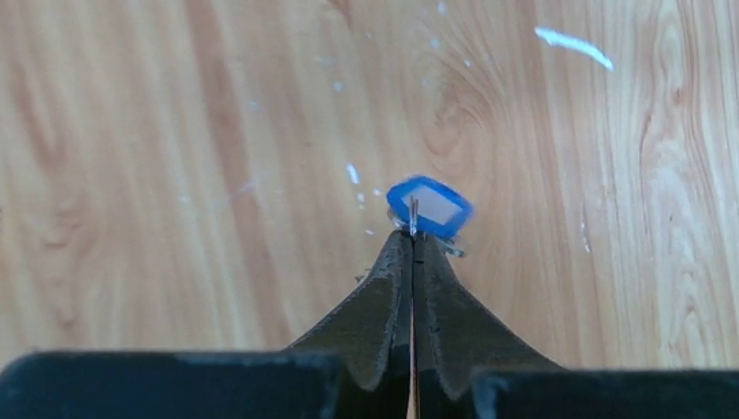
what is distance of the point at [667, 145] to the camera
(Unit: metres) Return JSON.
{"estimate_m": 0.225}
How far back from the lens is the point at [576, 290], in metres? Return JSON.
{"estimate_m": 0.245}
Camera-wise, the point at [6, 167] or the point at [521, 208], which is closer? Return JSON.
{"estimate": "point at [521, 208]"}
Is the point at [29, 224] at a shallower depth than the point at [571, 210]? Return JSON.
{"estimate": false}
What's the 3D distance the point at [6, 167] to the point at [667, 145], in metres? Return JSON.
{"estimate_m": 0.308}
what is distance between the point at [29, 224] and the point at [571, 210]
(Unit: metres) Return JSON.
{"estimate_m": 0.262}
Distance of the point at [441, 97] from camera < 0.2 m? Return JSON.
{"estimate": false}
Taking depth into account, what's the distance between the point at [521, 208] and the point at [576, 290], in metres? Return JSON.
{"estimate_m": 0.042}
